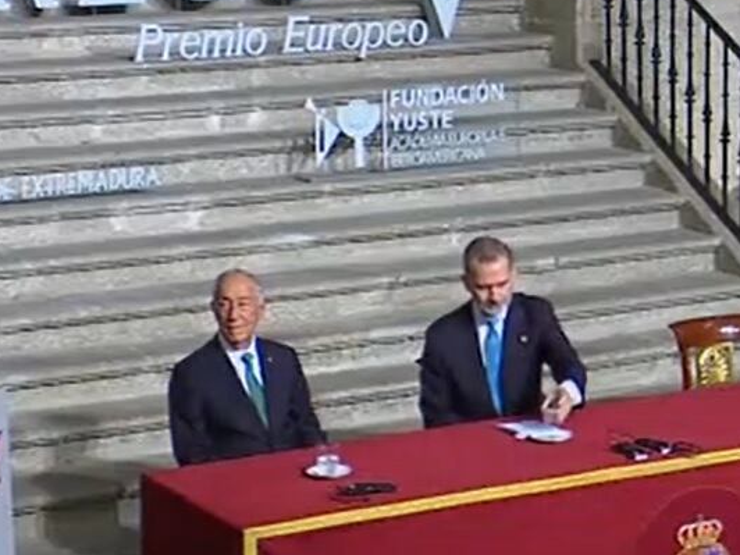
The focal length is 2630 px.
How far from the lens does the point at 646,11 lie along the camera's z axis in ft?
39.7

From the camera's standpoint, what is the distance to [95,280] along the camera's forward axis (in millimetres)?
10036

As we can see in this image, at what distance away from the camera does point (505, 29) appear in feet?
40.1

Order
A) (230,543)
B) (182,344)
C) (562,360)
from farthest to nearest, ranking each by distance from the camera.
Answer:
1. (182,344)
2. (562,360)
3. (230,543)

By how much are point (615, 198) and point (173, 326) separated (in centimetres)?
233

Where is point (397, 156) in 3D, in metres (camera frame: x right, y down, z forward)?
(0.12, -0.51, 11.12)

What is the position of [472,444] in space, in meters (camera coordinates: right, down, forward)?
(0.29, 0.48, 7.52)

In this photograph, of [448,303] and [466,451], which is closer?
[466,451]

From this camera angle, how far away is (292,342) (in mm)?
9827

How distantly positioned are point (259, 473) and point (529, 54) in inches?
204

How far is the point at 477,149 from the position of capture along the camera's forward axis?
11330 millimetres

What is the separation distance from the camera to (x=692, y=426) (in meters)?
7.70

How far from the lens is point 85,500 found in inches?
348

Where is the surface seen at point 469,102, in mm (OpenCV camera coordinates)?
(433, -764, 11453)

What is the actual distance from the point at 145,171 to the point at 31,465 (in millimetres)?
1842

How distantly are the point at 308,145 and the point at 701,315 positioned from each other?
1.78 meters

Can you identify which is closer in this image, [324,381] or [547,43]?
[324,381]

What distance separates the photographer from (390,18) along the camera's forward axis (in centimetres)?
1182

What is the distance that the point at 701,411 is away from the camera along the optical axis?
793 cm

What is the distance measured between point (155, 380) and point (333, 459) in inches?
94.0

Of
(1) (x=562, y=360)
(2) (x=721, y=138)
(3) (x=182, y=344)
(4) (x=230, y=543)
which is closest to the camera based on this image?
(4) (x=230, y=543)

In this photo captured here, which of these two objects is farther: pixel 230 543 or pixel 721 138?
pixel 721 138

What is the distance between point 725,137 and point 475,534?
484 centimetres
